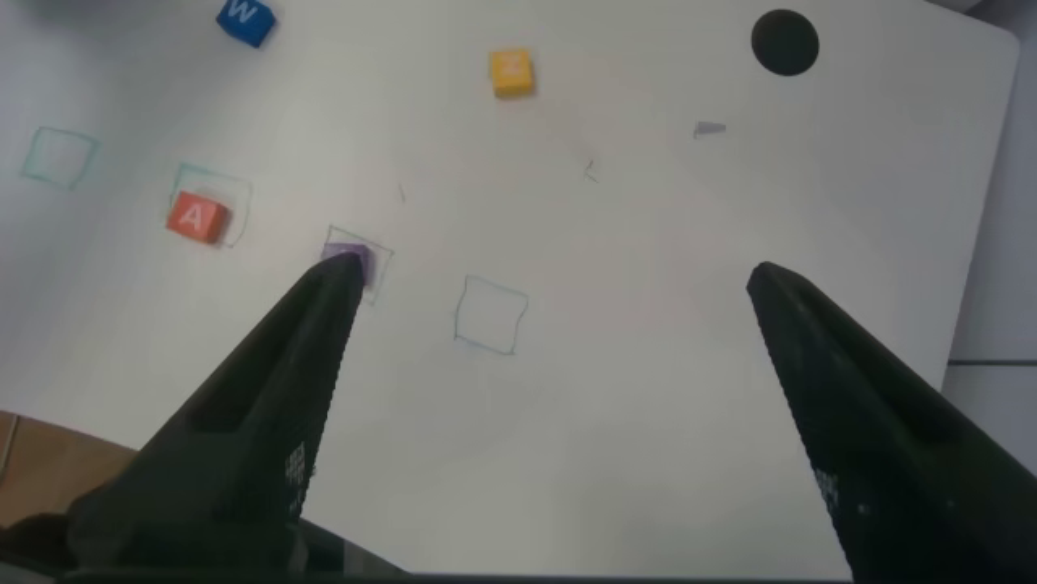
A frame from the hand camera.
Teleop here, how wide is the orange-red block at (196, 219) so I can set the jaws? 3.4 cm.
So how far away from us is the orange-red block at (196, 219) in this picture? 37.9 cm.
